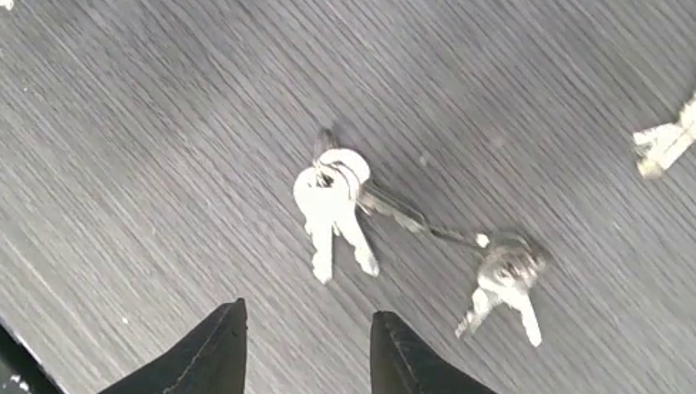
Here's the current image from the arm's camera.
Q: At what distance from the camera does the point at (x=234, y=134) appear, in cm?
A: about 21.4 centimeters
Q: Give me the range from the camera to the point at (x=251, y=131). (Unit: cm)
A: about 21.3 centimeters
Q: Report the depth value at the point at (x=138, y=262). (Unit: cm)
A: about 22.9 centimeters
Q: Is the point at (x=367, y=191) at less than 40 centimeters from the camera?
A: yep
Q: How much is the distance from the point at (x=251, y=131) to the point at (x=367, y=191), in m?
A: about 0.045 meters
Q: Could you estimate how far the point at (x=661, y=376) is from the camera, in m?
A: about 0.194 meters
